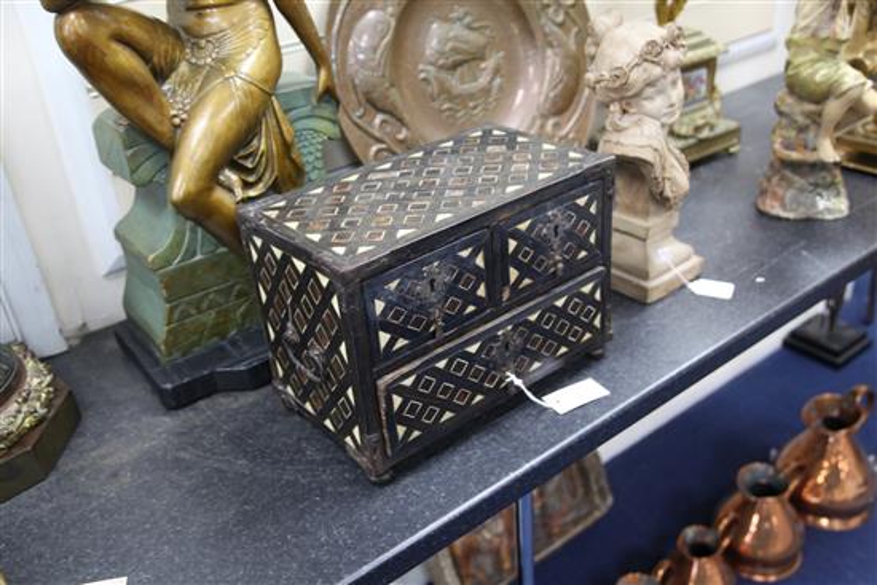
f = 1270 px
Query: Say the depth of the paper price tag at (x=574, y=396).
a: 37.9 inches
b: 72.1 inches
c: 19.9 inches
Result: a
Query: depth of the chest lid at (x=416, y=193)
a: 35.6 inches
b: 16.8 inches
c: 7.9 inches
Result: a
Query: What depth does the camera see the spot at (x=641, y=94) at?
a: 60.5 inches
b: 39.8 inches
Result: b
